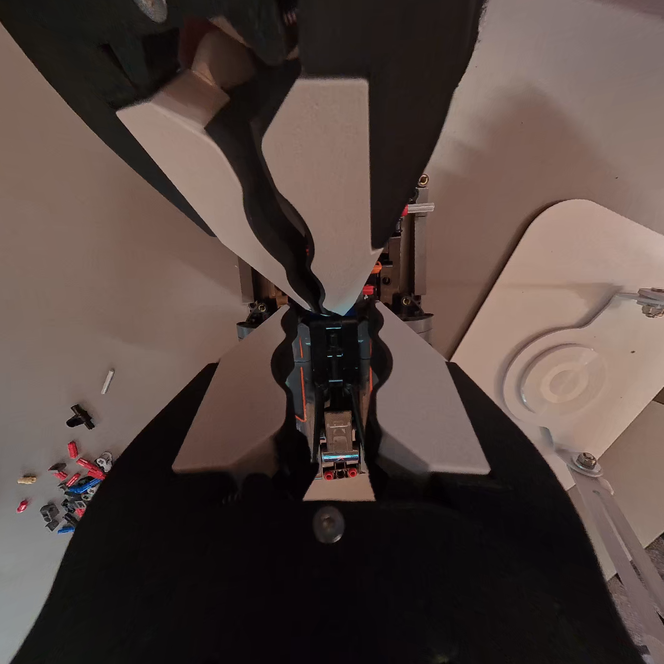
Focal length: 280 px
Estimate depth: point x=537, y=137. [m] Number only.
0.169

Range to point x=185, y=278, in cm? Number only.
19.7

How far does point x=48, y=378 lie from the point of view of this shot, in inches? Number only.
8.8

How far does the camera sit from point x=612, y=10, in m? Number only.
0.148

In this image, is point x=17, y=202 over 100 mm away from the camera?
Yes.

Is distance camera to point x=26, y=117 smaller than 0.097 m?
No.

